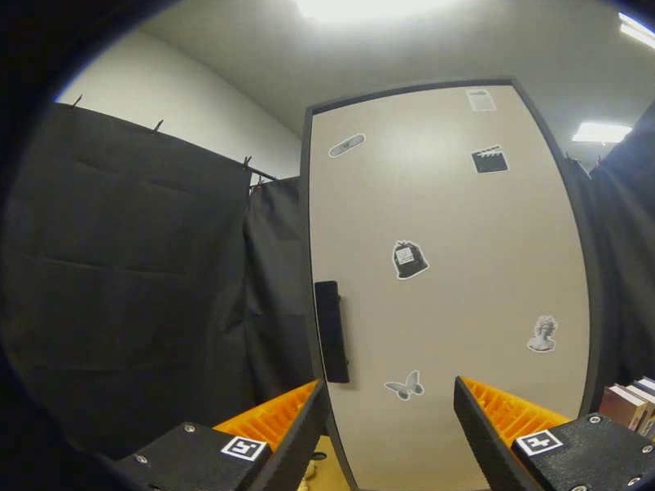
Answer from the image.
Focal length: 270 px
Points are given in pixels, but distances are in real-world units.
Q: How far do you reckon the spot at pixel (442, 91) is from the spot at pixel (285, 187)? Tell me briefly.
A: approx 123.8 centimetres
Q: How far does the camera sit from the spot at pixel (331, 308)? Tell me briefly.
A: 31.0 centimetres from the camera.
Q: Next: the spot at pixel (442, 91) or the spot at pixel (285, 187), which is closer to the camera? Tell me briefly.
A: The closer one is the spot at pixel (442, 91).
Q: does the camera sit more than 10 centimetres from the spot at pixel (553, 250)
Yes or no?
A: Yes.
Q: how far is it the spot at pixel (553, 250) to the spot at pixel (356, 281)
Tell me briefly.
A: About 23.6 centimetres apart.
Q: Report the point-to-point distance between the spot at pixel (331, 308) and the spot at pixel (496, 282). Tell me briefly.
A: Estimated: 19.3 centimetres.
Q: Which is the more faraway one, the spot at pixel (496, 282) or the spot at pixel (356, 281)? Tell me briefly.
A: The spot at pixel (356, 281), by depth.
